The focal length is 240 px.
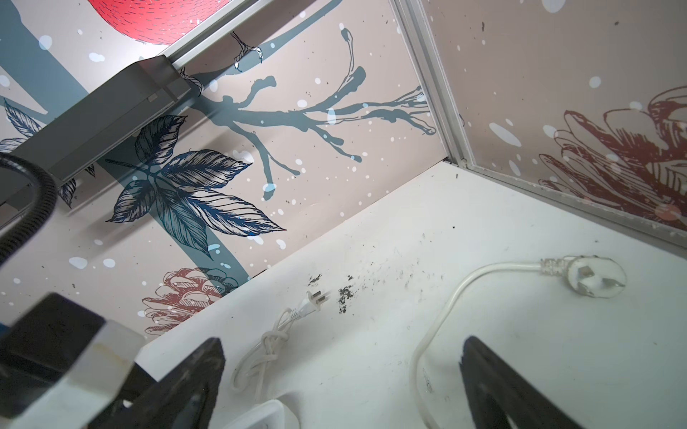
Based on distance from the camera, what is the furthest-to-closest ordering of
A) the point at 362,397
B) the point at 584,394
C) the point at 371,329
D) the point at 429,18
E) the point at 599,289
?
the point at 429,18, the point at 371,329, the point at 362,397, the point at 599,289, the point at 584,394

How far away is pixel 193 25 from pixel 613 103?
0.61 metres

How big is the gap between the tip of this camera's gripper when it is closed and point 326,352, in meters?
0.23

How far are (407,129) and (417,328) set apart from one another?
0.41m

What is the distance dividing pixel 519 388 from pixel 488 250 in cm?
25.2

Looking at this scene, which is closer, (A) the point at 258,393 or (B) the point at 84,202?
(A) the point at 258,393

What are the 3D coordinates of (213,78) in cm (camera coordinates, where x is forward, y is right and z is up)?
(46.8, -25.0, 24.1)

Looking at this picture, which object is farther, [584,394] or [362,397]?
[362,397]

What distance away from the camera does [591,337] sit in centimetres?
17.9

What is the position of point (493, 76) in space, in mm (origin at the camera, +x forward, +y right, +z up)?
(349, 218, 182)

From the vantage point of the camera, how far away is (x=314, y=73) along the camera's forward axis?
1.586 ft

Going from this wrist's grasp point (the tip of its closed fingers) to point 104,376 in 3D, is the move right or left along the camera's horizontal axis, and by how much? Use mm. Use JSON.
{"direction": "left", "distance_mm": 103}

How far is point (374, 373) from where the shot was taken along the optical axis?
244 millimetres

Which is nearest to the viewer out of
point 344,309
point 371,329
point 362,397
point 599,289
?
point 599,289

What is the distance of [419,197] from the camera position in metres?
0.46

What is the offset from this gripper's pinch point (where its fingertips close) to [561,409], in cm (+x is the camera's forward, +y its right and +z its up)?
(6.5, 14.6, -7.3)

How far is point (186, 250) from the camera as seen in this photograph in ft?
1.88

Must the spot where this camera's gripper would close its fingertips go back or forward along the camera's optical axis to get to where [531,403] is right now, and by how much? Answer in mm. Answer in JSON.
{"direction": "back", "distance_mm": 32}

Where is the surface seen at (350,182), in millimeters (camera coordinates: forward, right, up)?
(566, 19, 62)

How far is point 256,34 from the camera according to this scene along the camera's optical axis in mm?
450

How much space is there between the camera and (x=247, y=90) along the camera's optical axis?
0.48 m

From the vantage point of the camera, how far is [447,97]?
0.49 metres

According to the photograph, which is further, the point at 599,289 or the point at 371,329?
the point at 371,329

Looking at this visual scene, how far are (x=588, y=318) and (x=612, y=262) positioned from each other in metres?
0.04

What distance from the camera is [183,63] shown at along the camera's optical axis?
41.5 cm

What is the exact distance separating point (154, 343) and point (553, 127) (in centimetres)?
87.2

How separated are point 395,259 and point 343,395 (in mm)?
177
